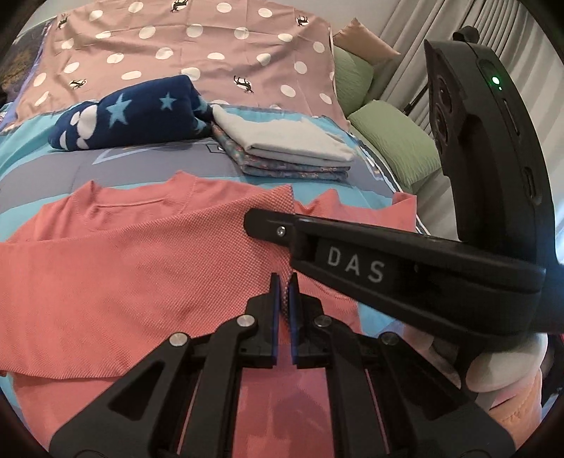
The picture puts the spot at pixel x=228, y=139 at a depth of 31.9 centimeters.
The spot at pixel x=282, y=251 appears at a camera distance of 13.3 centimeters.
The spot at pixel x=160, y=188 sits 22.0 centimeters from the camera.
